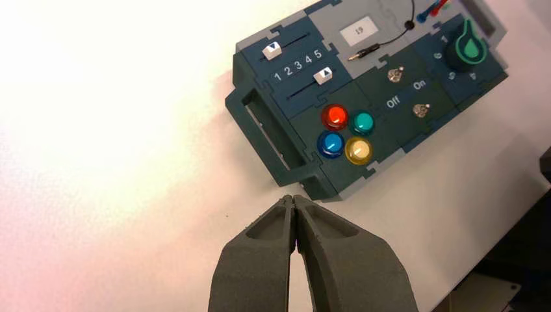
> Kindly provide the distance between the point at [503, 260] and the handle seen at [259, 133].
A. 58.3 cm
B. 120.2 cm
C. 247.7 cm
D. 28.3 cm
A. 58.3 cm
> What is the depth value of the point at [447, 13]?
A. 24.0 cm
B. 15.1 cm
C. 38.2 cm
C. 38.2 cm
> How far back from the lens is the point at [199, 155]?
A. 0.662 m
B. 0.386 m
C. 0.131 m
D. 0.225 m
B. 0.386 m
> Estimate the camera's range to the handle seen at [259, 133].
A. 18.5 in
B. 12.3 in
B. 12.3 in
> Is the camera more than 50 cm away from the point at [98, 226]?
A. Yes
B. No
B. No
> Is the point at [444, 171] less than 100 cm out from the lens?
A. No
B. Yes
B. Yes
